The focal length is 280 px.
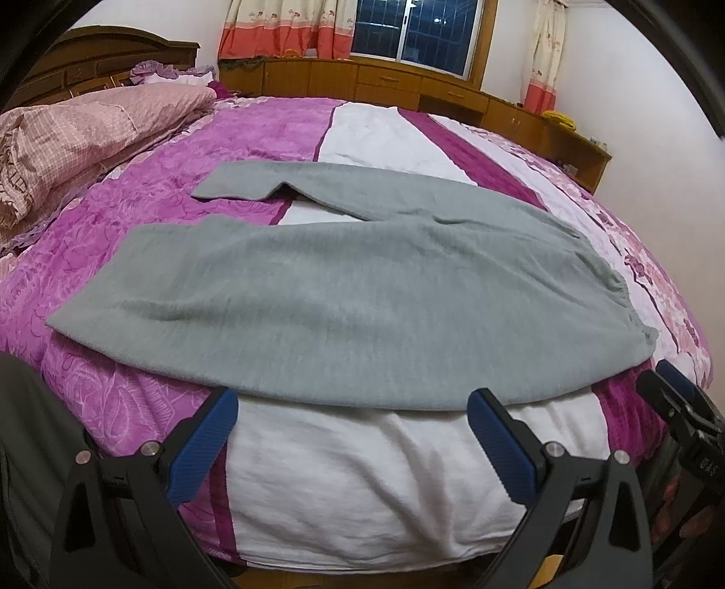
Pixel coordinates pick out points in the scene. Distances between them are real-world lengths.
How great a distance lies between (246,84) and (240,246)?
93.69 inches

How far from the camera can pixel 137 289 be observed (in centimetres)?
15.3

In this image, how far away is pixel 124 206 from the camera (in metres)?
0.250

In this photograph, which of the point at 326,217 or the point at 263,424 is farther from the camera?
the point at 326,217

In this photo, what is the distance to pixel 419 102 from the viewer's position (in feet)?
5.708

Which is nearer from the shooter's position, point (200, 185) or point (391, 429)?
point (391, 429)

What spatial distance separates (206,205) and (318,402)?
256 mm

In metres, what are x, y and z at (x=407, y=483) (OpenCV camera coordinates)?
(0.027, 0.084, 0.113)

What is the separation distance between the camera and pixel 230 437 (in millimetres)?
111

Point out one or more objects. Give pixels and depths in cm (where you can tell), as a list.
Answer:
- folded pink quilt [91, 136]
- bed [363, 476]: 11.3 cm
- grey pants [345, 290]: 18.6 cm

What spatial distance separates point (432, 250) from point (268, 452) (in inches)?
7.74

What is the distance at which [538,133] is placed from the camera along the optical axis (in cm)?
155.5

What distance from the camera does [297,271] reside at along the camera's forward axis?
0.187 meters

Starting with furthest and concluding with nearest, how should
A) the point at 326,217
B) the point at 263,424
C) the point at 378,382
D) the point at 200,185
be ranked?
1. the point at 200,185
2. the point at 326,217
3. the point at 378,382
4. the point at 263,424

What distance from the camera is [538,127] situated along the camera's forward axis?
1.521 m

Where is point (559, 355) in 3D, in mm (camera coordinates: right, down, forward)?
(169, 38, 176)

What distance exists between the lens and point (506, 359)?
170 millimetres

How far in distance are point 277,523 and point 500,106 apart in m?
2.700
